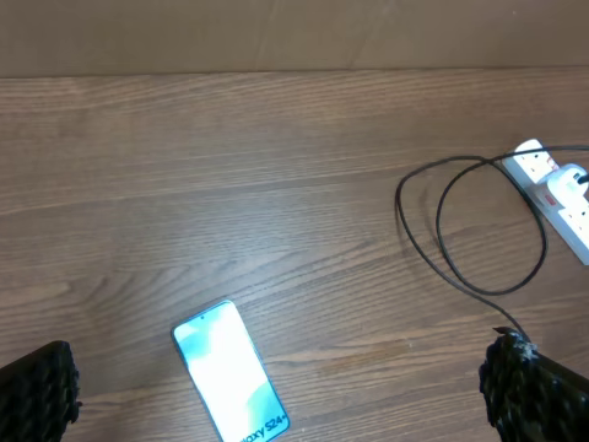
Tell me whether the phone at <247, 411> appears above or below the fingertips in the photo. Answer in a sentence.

The phone at <247, 411> appears below the fingertips in the photo.

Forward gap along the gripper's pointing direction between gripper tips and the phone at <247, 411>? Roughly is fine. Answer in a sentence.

Along the gripper's pointing direction, the phone at <247, 411> lies ahead of the fingertips by 23 centimetres.

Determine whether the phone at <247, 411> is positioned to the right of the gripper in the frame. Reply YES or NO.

NO

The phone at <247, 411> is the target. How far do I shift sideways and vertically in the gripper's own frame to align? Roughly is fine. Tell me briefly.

The gripper should go 2 centimetres left and 31 centimetres down.

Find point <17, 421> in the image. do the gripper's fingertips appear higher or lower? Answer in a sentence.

The gripper's fingertips are higher in the image.

